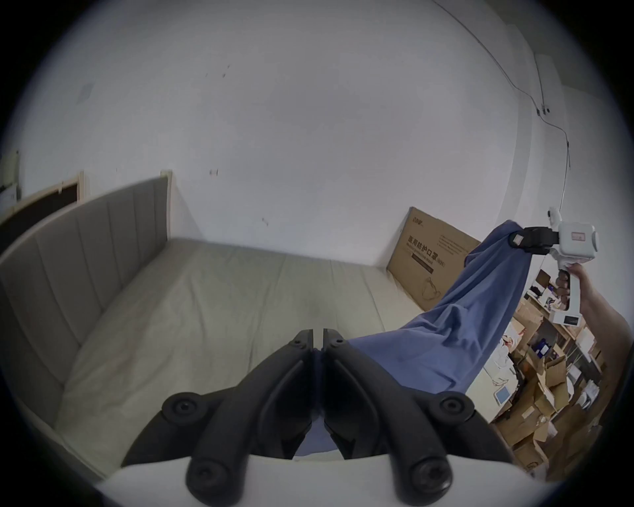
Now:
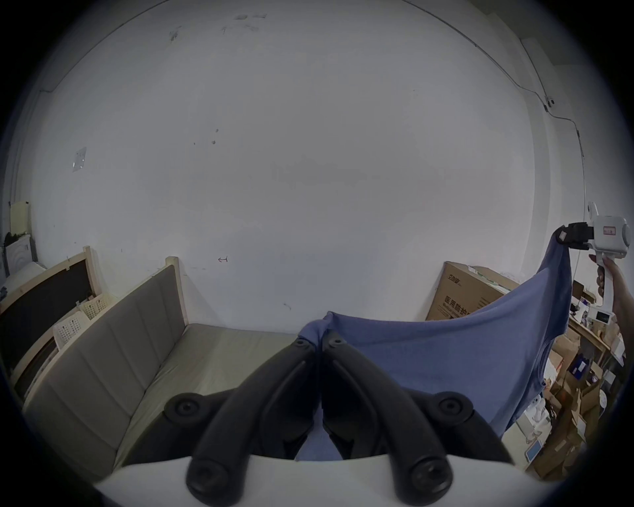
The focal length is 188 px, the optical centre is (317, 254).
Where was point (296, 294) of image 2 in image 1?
[274, 210]
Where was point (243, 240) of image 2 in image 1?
[235, 157]
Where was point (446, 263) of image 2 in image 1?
[411, 208]
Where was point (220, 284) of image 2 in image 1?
[207, 196]
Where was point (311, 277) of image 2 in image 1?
[289, 195]
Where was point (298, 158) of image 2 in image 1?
[292, 96]
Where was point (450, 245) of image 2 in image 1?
[416, 192]
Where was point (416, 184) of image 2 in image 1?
[390, 133]
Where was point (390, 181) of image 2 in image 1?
[367, 126]
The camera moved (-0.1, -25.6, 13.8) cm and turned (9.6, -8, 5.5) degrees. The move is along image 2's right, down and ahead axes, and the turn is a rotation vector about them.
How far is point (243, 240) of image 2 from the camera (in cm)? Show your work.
Same point in image 1: (235, 157)
Lens distortion: too large to triangulate
Estimated depth ≈ 82.2 cm
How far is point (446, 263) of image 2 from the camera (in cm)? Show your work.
Same point in image 1: (411, 208)
Lens distortion: too large to triangulate
Estimated depth ≈ 100.0 cm
